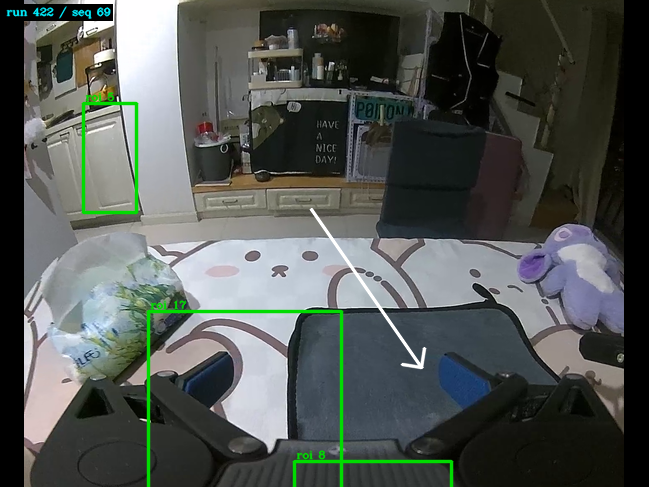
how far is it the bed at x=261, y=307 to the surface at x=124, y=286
Around 17.2 centimetres.
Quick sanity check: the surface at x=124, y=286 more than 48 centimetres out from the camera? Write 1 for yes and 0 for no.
0
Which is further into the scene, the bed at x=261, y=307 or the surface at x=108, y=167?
The surface at x=108, y=167.
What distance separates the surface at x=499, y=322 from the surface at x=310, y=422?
Around 27.2 centimetres.
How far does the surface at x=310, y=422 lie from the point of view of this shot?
Around 23.9 centimetres.
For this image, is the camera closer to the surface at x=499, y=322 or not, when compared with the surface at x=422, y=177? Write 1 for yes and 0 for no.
1
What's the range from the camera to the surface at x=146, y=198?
Around 195.4 centimetres.
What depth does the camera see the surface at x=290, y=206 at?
Around 206.6 centimetres.
